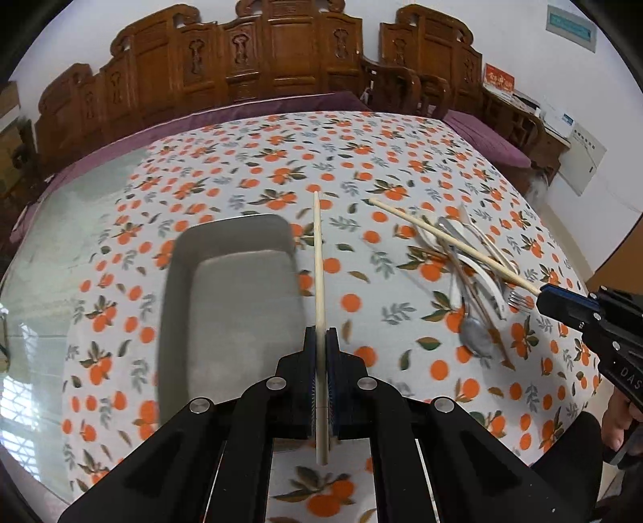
If I drew a straight line from the spot at pixel 289,344 to the spot at pixel 494,283, how long would it be? (in meters) Tell me briefly.
Answer: Around 0.24 m.
Depth estimate for the spot at pixel 451,270, please. (in meters) Answer in a sentence.
Answer: I'd say 0.27 m.
How far off is the spot at pixel 289,344 from whoever took this picture? (in meters) Tell me briefly.
Answer: 0.22 m, roughly.
The spot at pixel 494,283 and the spot at pixel 500,411: which one is nearer to the camera? Tell me briefly.
Answer: The spot at pixel 500,411, it seems.
Which has the lower depth value, the spot at pixel 168,293 or the spot at pixel 226,309? Tell me briefly.
Answer: the spot at pixel 168,293
i need the depth for the spot at pixel 453,87
(in meters) Tell me briefly.
Answer: Maybe 0.98 m.
distance from the spot at pixel 453,87 to the spot at pixel 168,293? (in meters) Answer in a sentence.
Answer: My estimate is 1.64 m.
